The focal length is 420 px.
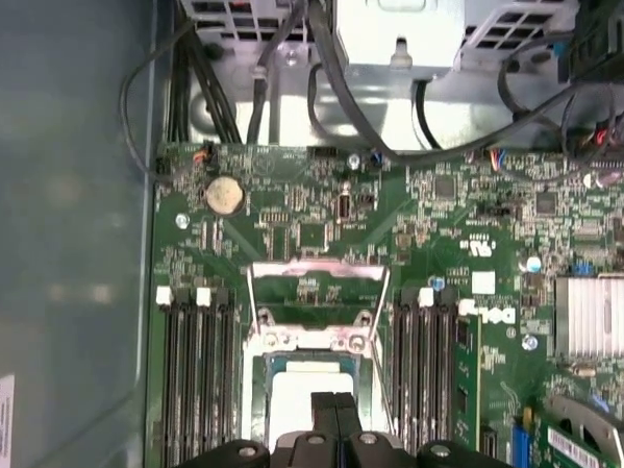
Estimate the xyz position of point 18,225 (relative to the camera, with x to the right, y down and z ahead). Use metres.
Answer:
(-0.090, -0.003, 0.125)

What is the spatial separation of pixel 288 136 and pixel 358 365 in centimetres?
13.7

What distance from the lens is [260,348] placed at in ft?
0.732

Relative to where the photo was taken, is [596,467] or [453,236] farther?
[453,236]

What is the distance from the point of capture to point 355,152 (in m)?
0.234

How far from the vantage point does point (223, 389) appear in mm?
222

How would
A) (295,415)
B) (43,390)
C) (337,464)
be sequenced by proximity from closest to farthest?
(337,464) → (43,390) → (295,415)

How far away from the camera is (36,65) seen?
0.433 ft

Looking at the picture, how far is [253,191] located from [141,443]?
0.150m

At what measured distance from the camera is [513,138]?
0.247 metres

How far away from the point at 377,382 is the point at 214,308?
9.7 cm

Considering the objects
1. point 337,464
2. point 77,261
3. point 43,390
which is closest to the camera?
point 337,464

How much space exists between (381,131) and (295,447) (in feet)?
0.624

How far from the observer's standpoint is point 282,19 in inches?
8.61

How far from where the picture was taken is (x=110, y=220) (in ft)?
0.610

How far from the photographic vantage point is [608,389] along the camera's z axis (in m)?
0.229

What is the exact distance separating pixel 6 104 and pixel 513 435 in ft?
0.888

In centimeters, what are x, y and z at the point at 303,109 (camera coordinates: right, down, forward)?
(-0.5, -7.4, 24.9)

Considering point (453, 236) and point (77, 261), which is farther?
point (453, 236)

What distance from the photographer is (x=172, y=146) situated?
0.232 meters

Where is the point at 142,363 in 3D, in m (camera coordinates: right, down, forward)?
(-0.091, 0.069, 0.219)

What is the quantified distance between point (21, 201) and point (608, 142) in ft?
0.919

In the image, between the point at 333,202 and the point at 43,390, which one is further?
the point at 333,202
